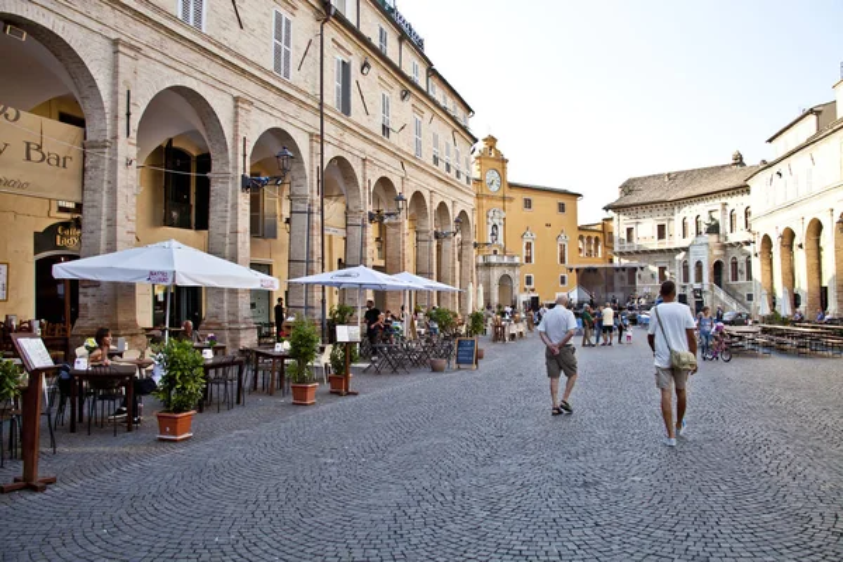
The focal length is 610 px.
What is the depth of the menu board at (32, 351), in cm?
553.9
